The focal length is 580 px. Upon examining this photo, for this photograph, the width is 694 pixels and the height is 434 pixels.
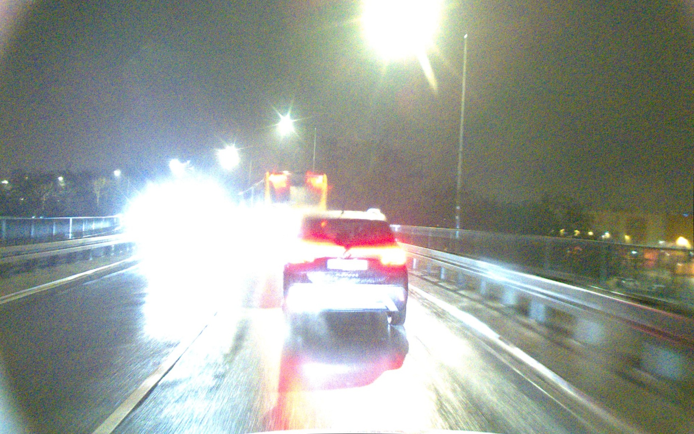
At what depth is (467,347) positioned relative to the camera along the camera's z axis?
675 centimetres

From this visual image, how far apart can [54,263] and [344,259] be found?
33.9ft

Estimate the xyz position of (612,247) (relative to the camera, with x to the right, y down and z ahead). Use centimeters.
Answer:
(506, 64, 1136)

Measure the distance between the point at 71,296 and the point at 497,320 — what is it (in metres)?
7.68

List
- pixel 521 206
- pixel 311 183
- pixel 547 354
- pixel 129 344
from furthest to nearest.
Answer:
pixel 521 206
pixel 311 183
pixel 129 344
pixel 547 354

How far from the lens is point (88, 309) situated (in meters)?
9.26

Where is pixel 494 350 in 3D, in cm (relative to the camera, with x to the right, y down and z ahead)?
(163, 151, 672)

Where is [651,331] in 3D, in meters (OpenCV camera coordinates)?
(2.55, 0.96, 4.99)

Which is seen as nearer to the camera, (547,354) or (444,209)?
(547,354)

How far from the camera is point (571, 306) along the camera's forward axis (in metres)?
6.46

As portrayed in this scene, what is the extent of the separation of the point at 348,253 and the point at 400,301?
0.83 m

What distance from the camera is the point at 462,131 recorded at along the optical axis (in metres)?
21.5

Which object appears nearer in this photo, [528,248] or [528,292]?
[528,292]

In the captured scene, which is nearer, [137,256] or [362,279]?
[362,279]

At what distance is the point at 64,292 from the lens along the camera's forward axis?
37.9 feet

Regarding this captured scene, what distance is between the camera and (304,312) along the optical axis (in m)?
6.96

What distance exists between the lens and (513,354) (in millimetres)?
6518

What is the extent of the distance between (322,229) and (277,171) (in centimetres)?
1552

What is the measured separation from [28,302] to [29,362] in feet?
15.6

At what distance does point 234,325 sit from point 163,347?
4.51ft

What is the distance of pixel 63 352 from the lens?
6580mm

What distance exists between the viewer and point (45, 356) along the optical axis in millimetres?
6387

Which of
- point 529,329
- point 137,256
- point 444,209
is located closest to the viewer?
point 529,329
